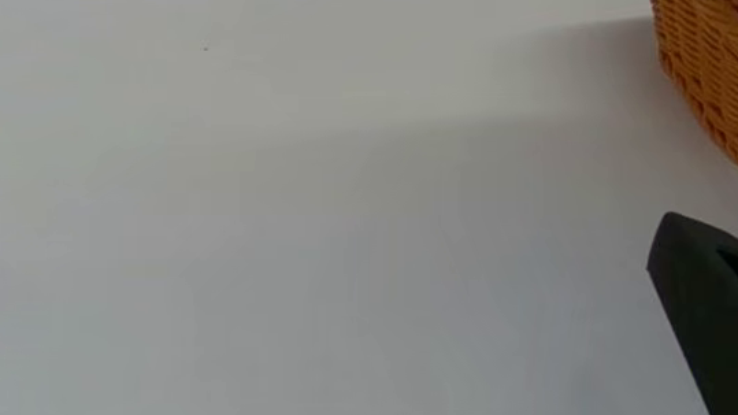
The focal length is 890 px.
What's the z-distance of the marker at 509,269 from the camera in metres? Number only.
No marker in this image
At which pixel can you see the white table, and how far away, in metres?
255,256, 0.399 meters
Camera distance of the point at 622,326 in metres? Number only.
0.370
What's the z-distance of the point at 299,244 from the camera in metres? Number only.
0.405
